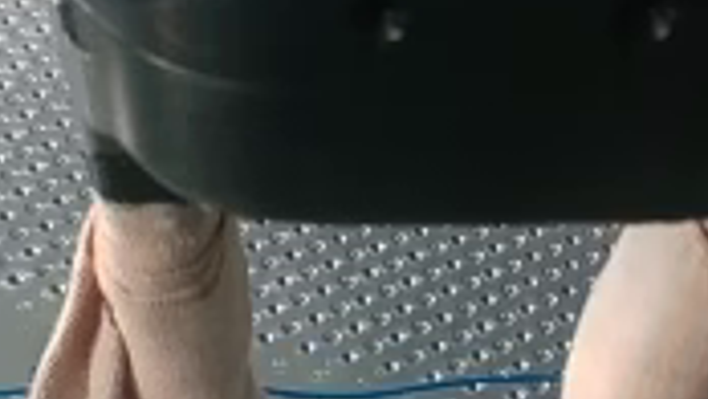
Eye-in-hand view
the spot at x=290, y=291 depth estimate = 59.6 cm
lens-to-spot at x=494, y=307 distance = 60.8 cm
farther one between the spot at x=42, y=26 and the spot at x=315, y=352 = The spot at x=42, y=26
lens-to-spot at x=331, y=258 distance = 61.9 cm
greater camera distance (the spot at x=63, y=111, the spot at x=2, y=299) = The spot at x=63, y=111
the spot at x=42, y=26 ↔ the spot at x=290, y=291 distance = 25.0 cm
